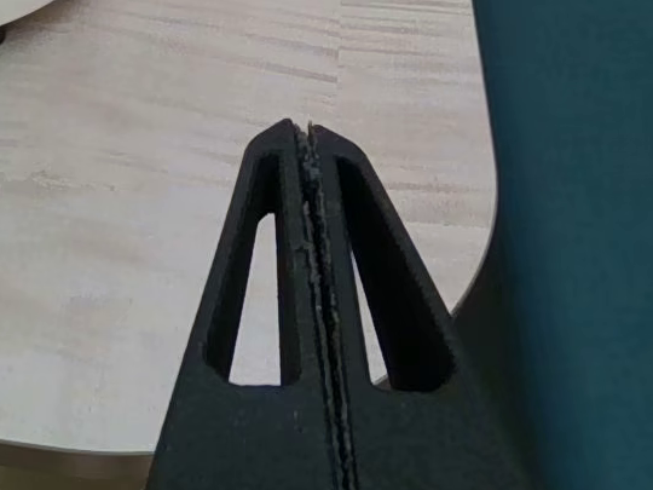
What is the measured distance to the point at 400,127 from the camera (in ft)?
1.11

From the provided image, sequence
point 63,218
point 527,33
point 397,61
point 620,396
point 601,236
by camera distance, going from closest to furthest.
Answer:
point 63,218 < point 397,61 < point 620,396 < point 601,236 < point 527,33

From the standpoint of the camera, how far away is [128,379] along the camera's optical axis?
249 mm

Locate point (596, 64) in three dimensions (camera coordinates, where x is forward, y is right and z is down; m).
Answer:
(0.842, 0.282, -0.192)

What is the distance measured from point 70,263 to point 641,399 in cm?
46.5

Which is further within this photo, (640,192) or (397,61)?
(640,192)

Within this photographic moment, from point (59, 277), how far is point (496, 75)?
0.63 m

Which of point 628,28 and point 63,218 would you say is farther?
point 628,28

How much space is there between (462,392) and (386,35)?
12.53 inches

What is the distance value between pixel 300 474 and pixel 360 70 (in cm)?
30.4

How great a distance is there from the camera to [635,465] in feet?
1.85

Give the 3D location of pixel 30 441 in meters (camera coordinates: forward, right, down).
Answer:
(0.232, -0.091, 0.060)

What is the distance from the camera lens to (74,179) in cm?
29.7

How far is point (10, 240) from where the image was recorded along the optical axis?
275 mm

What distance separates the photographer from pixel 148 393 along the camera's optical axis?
9.71 inches

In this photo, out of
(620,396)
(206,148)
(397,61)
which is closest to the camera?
(206,148)

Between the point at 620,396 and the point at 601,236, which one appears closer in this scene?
the point at 620,396

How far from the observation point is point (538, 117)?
2.556 ft

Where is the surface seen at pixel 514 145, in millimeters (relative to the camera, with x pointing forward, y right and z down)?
(750, 174, -95)

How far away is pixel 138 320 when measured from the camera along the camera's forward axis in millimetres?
263

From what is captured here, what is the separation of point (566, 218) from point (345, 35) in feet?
1.27

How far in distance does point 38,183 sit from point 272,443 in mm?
246

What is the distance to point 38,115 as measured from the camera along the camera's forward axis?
12.44 inches
